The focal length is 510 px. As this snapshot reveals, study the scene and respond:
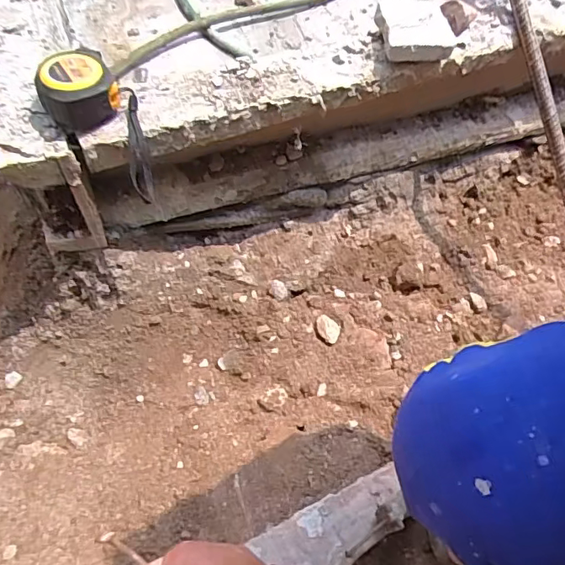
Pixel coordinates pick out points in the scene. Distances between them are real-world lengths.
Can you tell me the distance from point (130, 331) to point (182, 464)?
188 millimetres

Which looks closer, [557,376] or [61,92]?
[557,376]

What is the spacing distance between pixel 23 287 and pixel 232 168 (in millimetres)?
333

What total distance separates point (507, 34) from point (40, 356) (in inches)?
30.29

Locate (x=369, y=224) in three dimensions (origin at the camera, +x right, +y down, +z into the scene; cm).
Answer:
(13.8, -9.2, 80.3)

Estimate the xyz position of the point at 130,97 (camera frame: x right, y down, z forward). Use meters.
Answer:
(-0.162, -0.198, 0.539)

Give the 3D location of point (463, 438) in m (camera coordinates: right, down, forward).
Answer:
(0.090, 0.077, 0.250)

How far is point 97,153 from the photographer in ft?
1.742

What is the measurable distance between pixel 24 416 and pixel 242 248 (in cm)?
37.2

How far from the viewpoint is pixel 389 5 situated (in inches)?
44.41

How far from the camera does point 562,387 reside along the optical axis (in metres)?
0.247

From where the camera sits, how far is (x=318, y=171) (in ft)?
2.459

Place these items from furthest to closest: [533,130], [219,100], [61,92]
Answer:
[533,130], [219,100], [61,92]

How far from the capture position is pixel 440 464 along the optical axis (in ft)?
0.829

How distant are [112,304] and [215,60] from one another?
54.3 cm

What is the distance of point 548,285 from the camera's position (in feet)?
2.612

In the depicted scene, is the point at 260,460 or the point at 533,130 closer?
the point at 260,460

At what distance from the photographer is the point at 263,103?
0.582 meters

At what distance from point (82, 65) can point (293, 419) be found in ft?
1.565

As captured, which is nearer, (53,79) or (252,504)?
(53,79)

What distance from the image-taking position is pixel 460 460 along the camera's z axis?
24.7cm

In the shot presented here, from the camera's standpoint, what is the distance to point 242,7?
1.043 m

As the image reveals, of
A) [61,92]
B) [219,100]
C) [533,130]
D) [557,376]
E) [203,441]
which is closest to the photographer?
[557,376]
